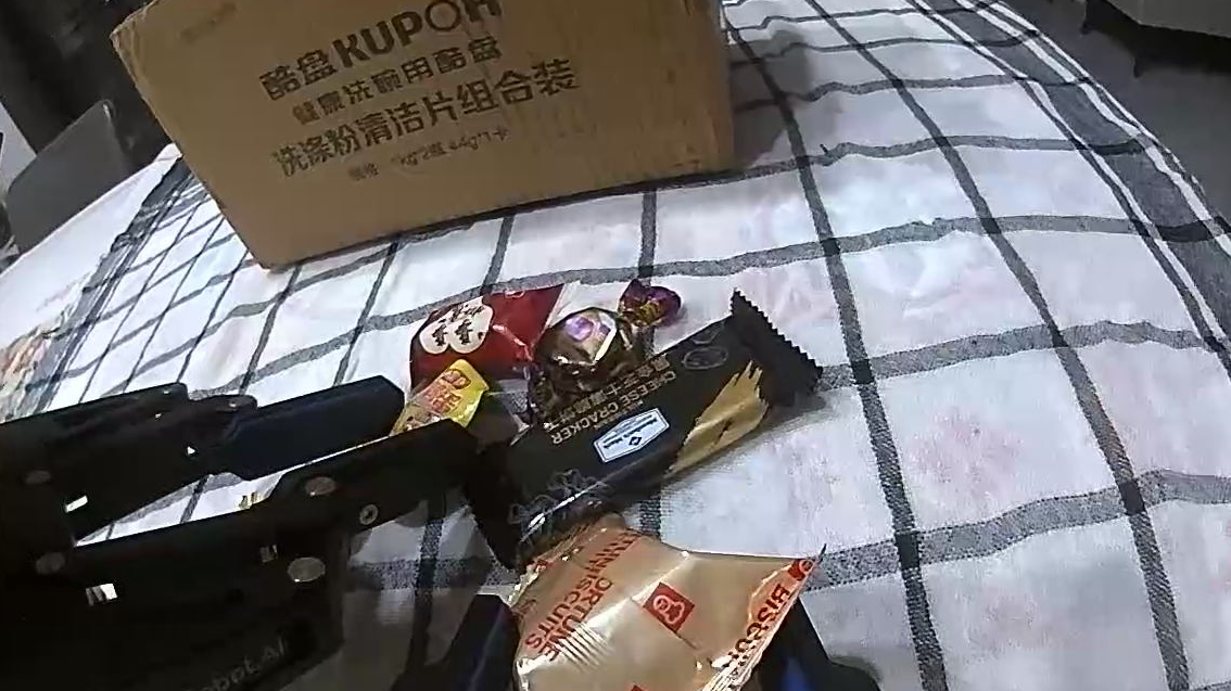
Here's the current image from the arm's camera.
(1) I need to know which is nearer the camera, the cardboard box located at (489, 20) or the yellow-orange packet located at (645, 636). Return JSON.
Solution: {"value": "yellow-orange packet"}
